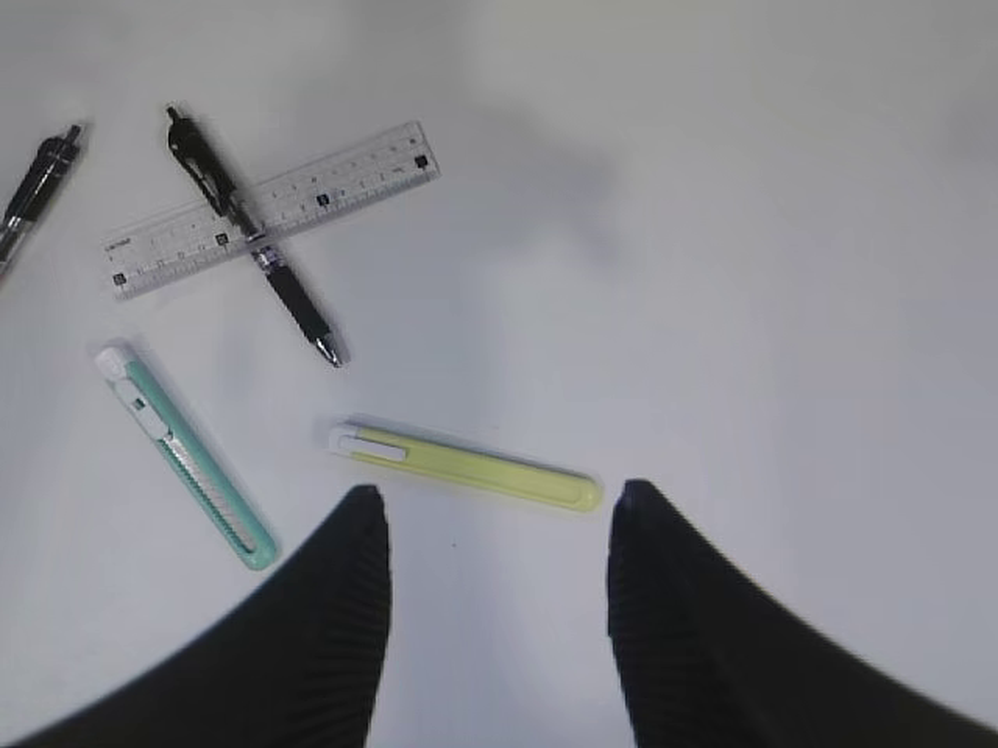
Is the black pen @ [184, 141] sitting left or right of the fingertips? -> Left
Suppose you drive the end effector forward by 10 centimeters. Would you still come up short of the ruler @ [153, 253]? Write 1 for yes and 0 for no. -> 1
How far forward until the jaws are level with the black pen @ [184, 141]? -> Roughly 0.274 meters
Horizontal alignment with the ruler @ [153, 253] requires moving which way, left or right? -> Left
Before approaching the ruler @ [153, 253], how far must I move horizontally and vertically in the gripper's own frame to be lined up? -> Left by 0.154 meters and down by 0.036 meters
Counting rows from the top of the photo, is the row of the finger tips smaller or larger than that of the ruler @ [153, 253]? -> Larger
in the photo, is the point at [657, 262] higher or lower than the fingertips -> Higher
